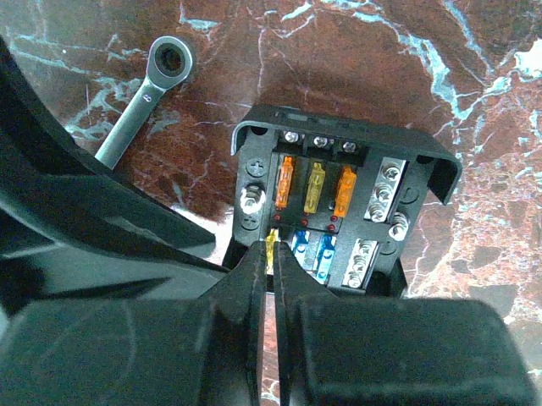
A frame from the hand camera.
**How far does the arm still need to advance before the fingertips are even with the ratchet wrench at [142, 105]?
A: 2.9 cm
B: 9.1 cm
C: 5.1 cm**
C

**How far are the fingers' ends from the fuse box at [365, 182]?
A: 11.5 cm
B: 5.3 cm**
B

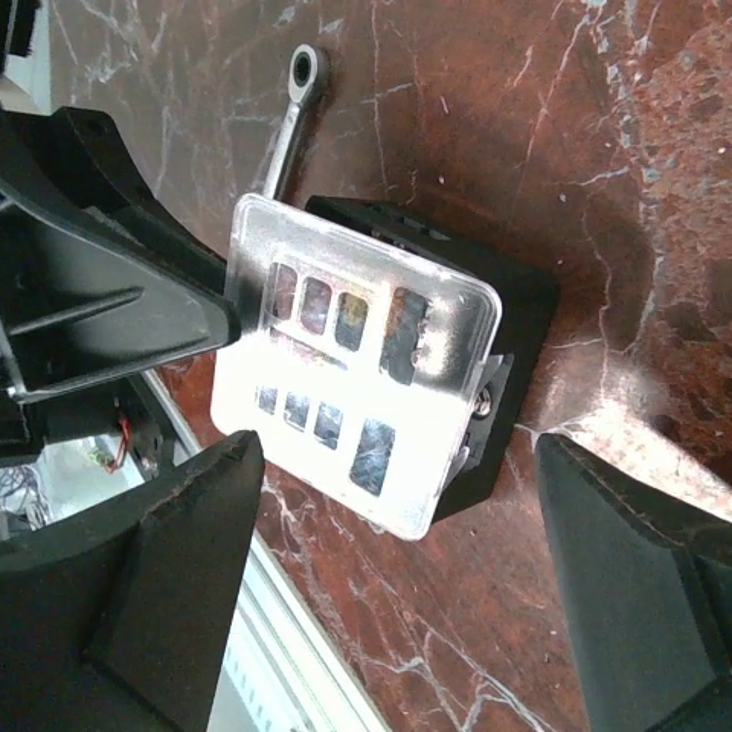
**How far does the arm still need to advance before the fingertips are even with the metal wrench at [292, 107]?
A: 11.1 cm
B: 7.5 cm
C: 16.5 cm**
C

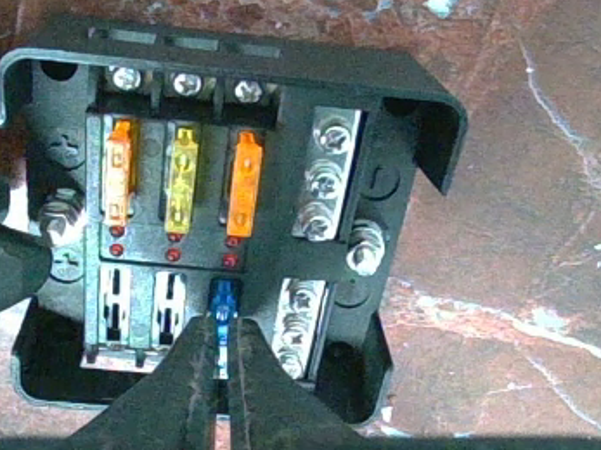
**How far does the arm still need to advance before the fingertips are even with the black fuse box at [224, 104]?
A: 5.7 cm
B: 2.9 cm
C: 11.2 cm
D: 21.8 cm**
B

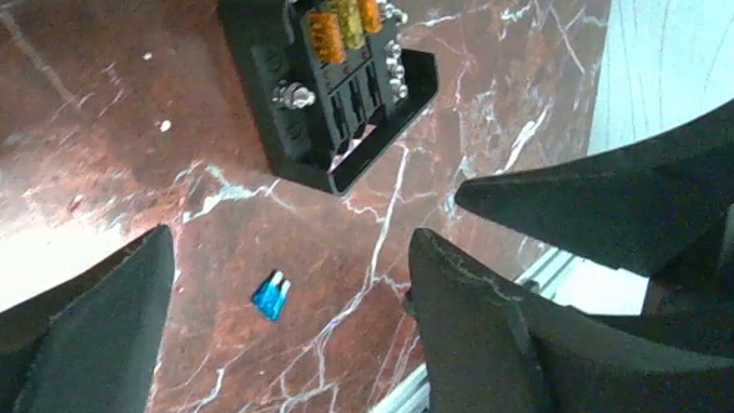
**How far does the arm still need to advance before the fingertips are even with the fuse box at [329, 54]?
A: 8.4 cm
B: 38.3 cm
C: 18.0 cm**
A

